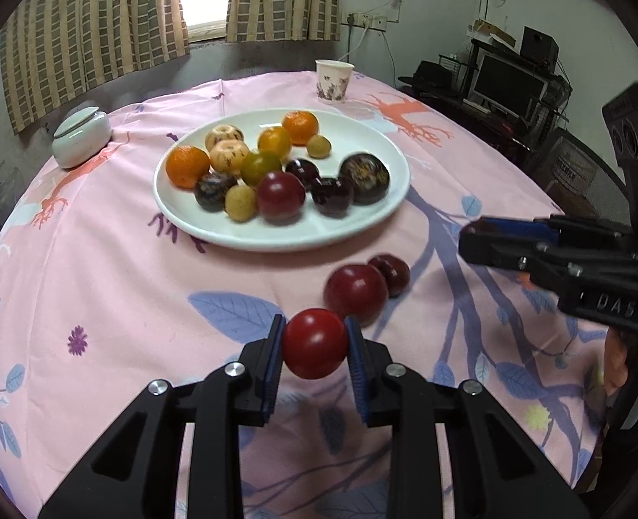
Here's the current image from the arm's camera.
Any larger red plum in view?
Answer: yep
Find a small red tomato and give the pixel.
Answer: (315, 344)
Which is farther away in this picture, point (110, 292) or point (472, 389)?
Answer: That's point (110, 292).
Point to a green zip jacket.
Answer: I'd need a view that shows the green zip jacket, and this one doesn't.
Which is closer to where the photo was taken from, point (137, 68) or point (433, 104)?
Answer: Point (137, 68), it seems.
